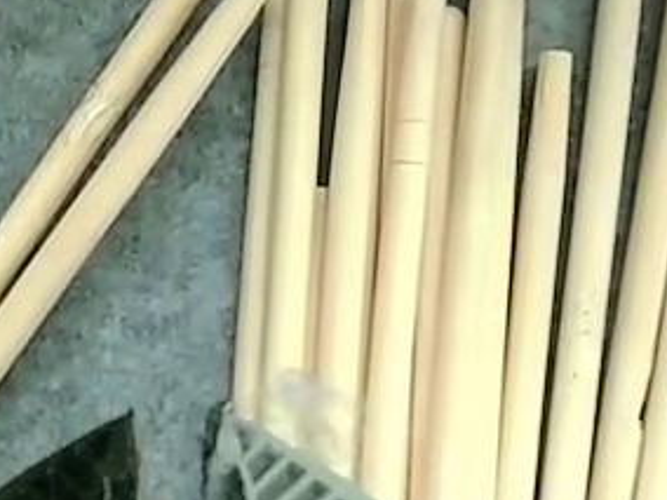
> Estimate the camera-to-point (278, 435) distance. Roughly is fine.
Around 14 cm
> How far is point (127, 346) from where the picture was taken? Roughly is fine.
Around 14 cm
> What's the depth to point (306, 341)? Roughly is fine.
Around 14 cm
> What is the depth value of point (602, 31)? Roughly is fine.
Around 15 cm
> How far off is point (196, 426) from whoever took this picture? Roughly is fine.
Around 14 cm
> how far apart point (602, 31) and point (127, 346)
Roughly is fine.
Around 8 cm
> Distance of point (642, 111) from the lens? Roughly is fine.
Around 16 cm
